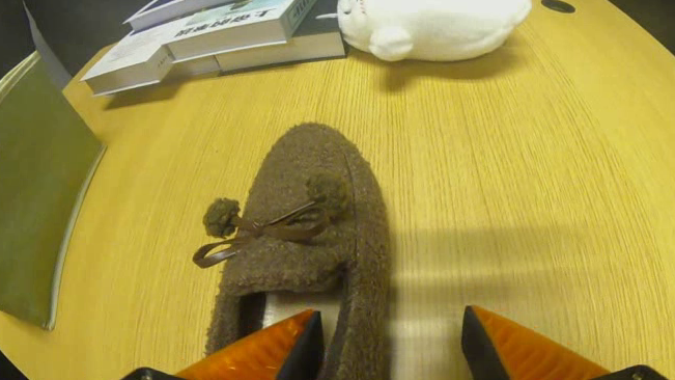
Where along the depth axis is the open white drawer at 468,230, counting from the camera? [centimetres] no open white drawer visible
Need to know the nearer one: the spot at pixel 482,350 or the spot at pixel 587,249. spot at pixel 482,350
What's the range from the camera to the wooden tabletop at 602,191? [centimetres] 19
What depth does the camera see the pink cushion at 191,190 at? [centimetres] pink cushion not visible
